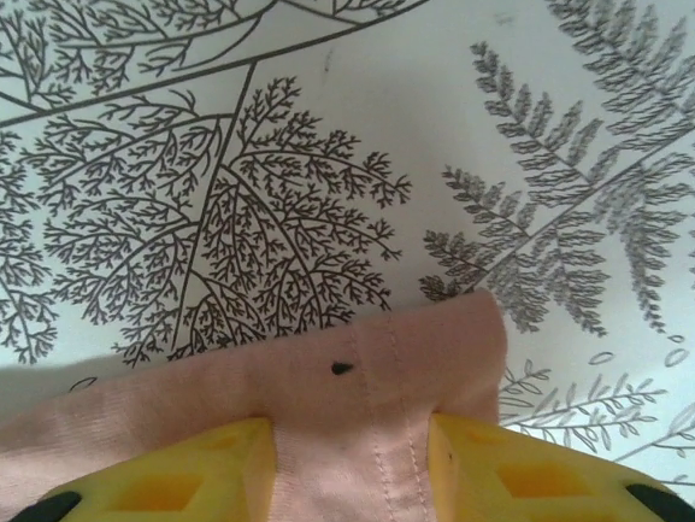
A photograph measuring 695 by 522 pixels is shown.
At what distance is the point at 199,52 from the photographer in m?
0.075

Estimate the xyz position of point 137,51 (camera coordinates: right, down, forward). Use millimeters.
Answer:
(-33, -33, 74)

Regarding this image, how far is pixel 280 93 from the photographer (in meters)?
0.077

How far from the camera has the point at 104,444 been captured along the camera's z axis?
0.086m

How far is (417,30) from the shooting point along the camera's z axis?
0.077 meters

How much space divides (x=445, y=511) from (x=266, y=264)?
0.175ft

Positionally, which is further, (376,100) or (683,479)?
(683,479)

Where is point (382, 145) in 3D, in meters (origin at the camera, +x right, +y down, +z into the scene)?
(0.006, -0.020, 0.081)

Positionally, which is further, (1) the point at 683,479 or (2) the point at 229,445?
(1) the point at 683,479

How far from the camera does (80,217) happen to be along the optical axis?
0.079m

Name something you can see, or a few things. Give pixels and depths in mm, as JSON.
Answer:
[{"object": "stitched hem", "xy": [378, 391], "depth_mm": 89}]

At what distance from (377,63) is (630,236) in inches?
2.32

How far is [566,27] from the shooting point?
0.079 m

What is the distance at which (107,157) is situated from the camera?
0.077m

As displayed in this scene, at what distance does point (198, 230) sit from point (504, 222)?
5.5 cm

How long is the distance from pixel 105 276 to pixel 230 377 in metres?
0.029

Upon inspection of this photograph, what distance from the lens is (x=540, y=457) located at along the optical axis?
0.072 meters
